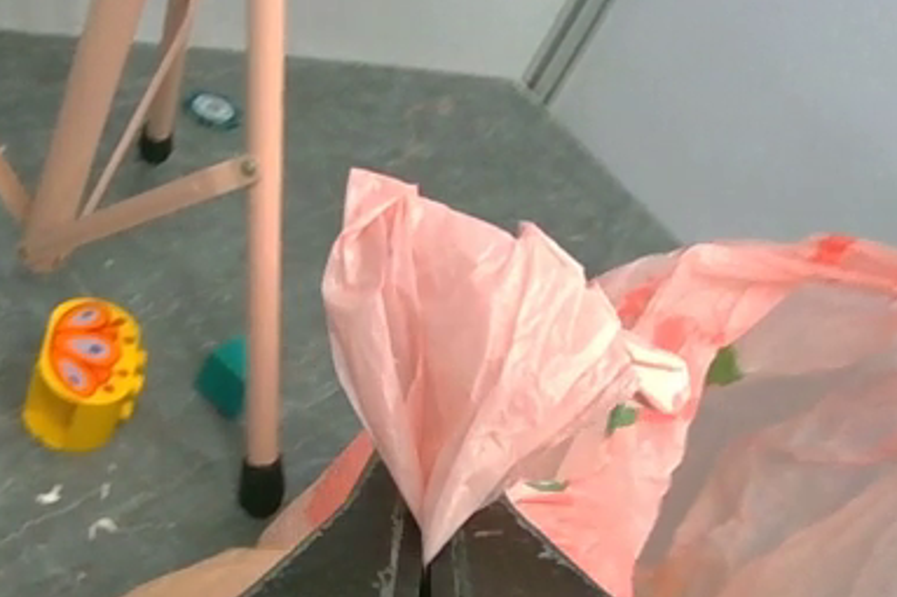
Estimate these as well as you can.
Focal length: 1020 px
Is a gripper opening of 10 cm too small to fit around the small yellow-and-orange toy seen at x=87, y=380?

No.

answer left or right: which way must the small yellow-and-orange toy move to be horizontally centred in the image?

right

